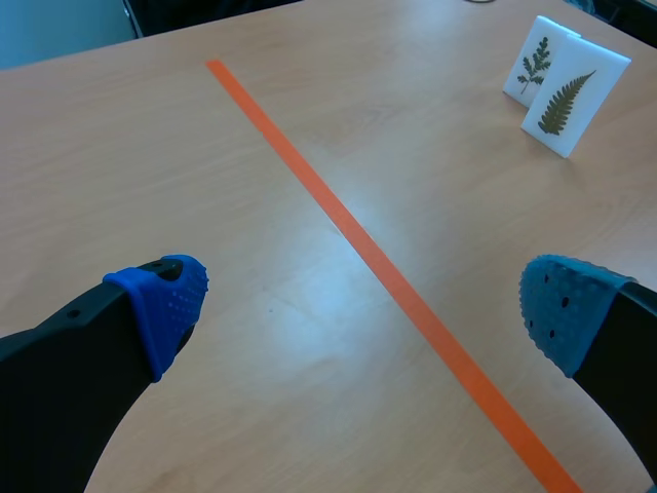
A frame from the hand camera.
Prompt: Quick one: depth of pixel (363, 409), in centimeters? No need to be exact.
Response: 27 centimeters

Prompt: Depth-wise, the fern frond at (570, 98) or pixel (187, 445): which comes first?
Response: Pixel (187, 445)

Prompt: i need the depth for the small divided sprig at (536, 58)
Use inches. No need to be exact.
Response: 17 inches

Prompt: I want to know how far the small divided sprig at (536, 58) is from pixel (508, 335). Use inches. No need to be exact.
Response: 13 inches

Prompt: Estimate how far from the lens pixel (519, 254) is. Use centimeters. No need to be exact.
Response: 35 centimeters

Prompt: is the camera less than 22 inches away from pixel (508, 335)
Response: Yes

